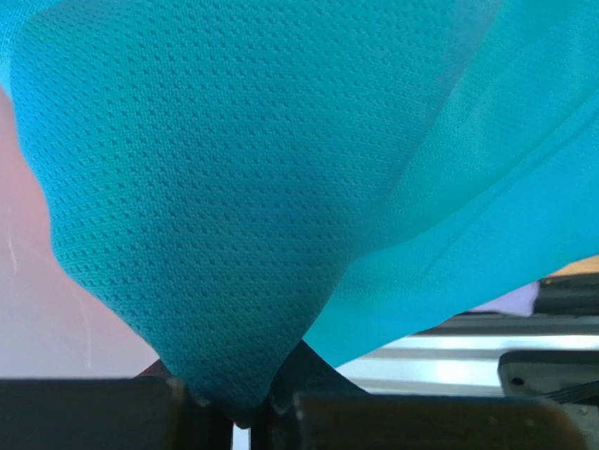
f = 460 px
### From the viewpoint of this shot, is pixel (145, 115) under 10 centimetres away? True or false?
True.

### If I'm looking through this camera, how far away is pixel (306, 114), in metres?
0.081 metres.

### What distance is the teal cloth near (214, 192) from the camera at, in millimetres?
77 millimetres.

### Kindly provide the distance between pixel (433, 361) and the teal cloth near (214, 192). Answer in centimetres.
25.8 centimetres.

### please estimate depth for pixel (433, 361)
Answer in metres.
0.297 metres.

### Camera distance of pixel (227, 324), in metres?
0.079 metres.

